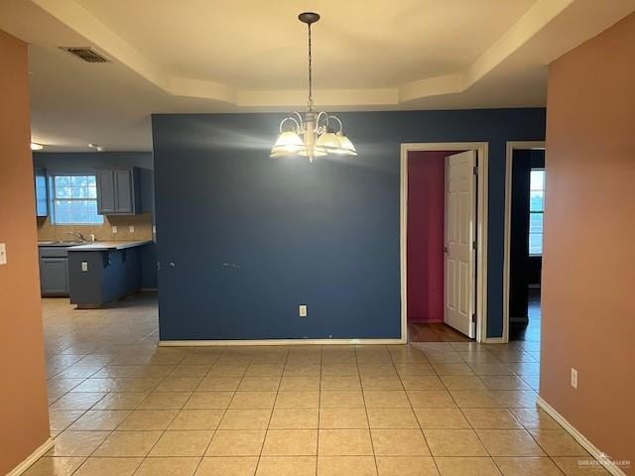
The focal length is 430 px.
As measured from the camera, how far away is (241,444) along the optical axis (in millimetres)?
2668

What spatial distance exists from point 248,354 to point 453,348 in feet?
6.95

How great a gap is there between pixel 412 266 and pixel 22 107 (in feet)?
14.3

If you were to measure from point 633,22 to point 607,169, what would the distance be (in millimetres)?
735

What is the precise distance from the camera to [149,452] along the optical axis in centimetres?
260

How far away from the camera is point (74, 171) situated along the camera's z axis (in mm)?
7680

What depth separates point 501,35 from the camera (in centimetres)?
283

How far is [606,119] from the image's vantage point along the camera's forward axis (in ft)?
7.73

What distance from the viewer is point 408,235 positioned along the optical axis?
18.0 feet

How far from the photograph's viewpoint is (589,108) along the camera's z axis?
250cm

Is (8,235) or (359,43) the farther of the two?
(359,43)

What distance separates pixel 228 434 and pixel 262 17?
2627 millimetres

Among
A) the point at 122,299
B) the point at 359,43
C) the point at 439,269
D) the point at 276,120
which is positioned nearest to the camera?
the point at 359,43

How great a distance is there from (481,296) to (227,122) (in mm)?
3254

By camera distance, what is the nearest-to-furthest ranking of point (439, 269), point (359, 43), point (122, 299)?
point (359, 43), point (439, 269), point (122, 299)

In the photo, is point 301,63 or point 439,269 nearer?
point 301,63

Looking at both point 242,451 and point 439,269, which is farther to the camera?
point 439,269

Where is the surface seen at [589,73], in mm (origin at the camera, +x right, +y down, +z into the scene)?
(1593, -960, 2498)

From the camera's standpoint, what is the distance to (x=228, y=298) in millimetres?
4555

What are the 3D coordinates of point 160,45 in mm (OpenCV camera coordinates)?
(-1098, -1348, 2982)

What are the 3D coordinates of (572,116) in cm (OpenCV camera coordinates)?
(160, -76, 267)

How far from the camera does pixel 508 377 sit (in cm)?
367

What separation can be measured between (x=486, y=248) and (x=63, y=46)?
4049mm
